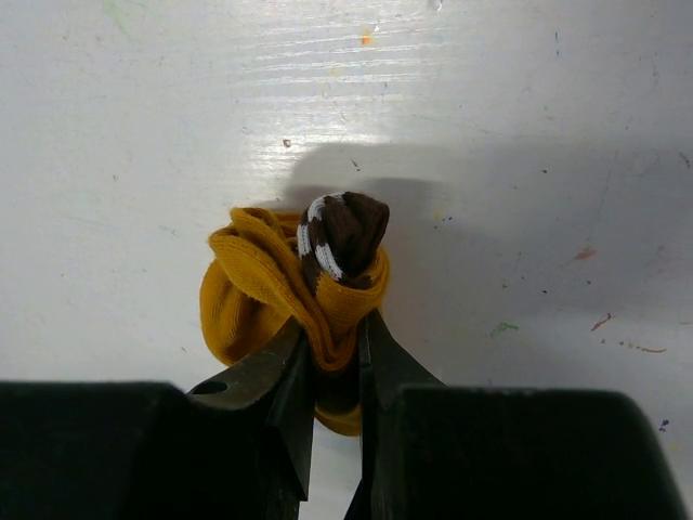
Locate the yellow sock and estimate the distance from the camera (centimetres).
(260,287), 14 centimetres
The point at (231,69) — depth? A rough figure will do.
14 centimetres
